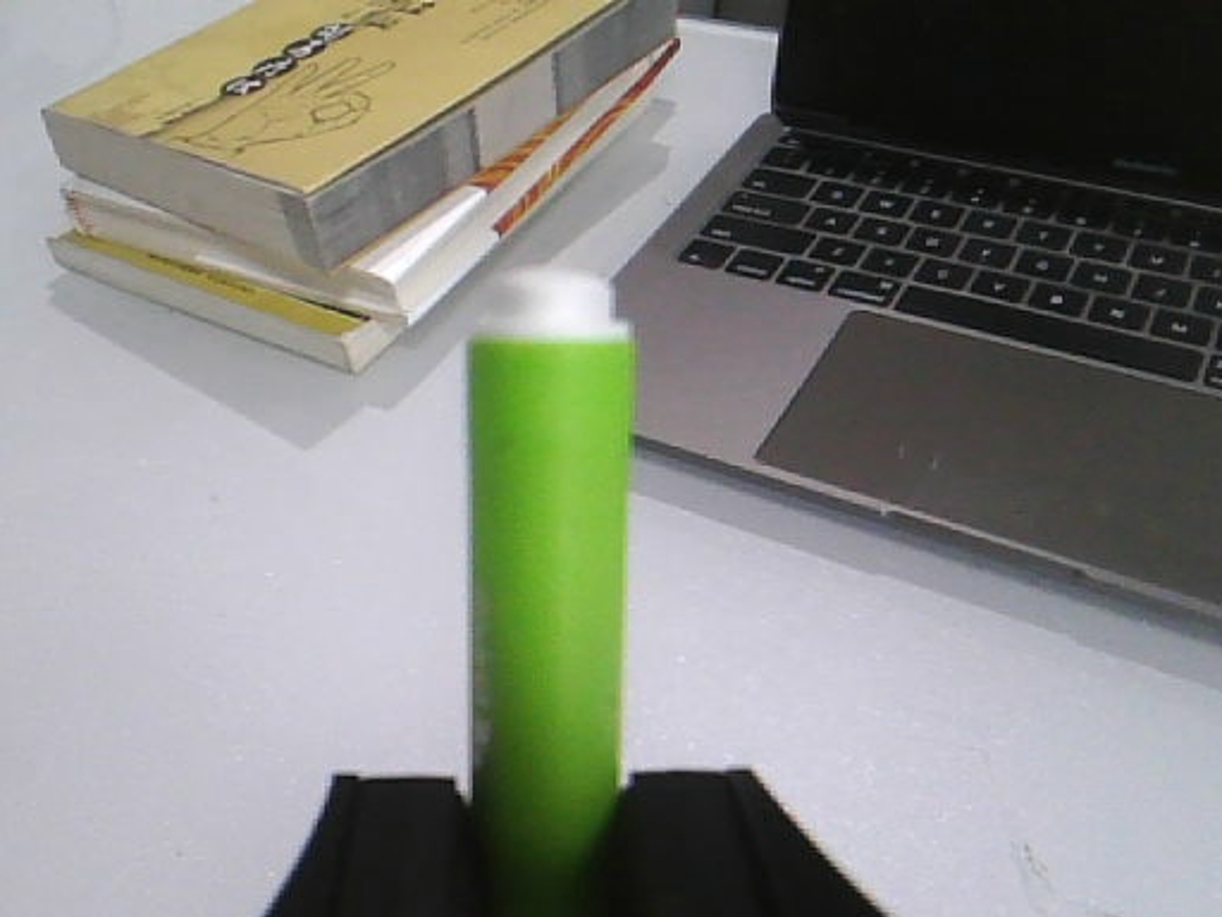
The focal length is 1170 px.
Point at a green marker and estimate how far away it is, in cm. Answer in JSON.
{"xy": [550, 357], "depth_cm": 9.3}
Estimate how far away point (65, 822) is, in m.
0.29
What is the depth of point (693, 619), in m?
0.32
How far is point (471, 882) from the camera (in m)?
0.10
